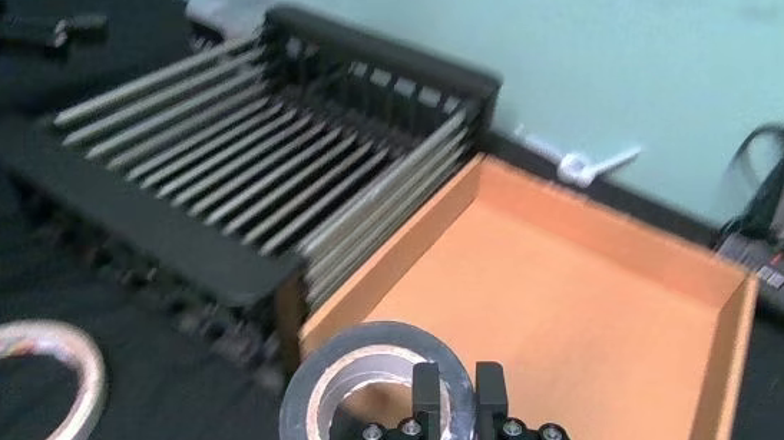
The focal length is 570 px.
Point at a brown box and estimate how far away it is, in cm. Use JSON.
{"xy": [614, 321], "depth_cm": 35.9}
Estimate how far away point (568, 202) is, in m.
0.396
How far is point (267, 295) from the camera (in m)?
0.237
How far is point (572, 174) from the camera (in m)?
0.472
